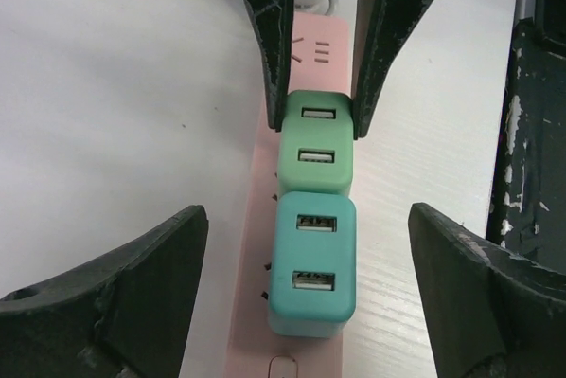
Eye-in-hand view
For a loop over y counting down from height-1 in top-left-origin pixel coordinates, which is reached first, the teal plug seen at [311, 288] or the pink strip?
Answer:
the teal plug
To get the teal plug sharp after focusing on the pink strip, would the focus have to move closer in?
Answer:
yes
